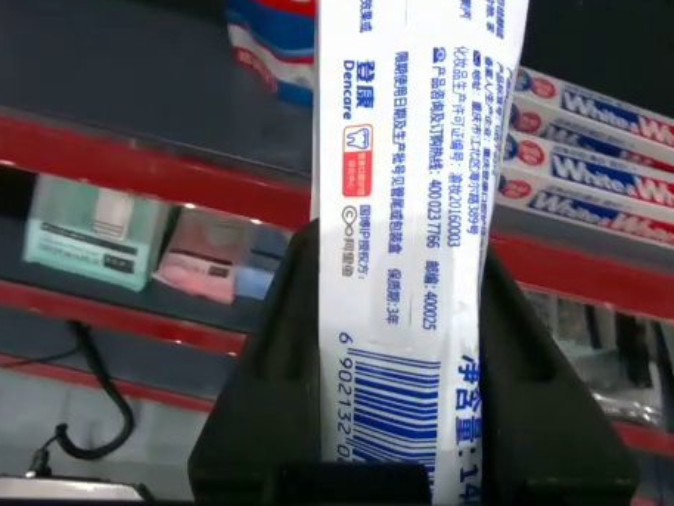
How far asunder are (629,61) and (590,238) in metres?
0.246

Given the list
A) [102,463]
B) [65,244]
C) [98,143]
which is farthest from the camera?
[102,463]

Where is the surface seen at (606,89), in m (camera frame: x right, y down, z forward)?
(0.256, -0.156, 0.461)

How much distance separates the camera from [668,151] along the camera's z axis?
0.369 meters

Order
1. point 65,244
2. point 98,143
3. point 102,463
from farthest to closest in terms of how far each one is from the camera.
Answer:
point 102,463 > point 65,244 > point 98,143

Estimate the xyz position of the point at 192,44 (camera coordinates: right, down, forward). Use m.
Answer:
(-0.119, -0.170, 0.398)

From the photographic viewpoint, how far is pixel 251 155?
352 millimetres

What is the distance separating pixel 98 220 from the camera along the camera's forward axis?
0.695 metres

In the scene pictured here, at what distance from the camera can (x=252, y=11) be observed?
1.083 feet

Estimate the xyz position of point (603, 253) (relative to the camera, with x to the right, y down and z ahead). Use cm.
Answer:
(20.0, 0.0, 36.3)

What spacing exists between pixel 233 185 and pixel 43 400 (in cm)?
101.9

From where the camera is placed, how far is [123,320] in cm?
73.1

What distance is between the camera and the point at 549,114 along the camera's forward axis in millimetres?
368

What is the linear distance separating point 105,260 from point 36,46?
38.6cm

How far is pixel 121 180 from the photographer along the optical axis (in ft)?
1.182

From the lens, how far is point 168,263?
716 millimetres

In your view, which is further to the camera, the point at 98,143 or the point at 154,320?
the point at 154,320

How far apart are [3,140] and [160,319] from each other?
0.412 m

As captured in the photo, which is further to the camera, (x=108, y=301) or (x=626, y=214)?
(x=108, y=301)

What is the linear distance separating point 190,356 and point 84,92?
82.2cm

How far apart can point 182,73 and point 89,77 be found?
0.067m

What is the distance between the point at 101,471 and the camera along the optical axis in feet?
3.439

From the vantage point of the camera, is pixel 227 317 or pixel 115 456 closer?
pixel 227 317
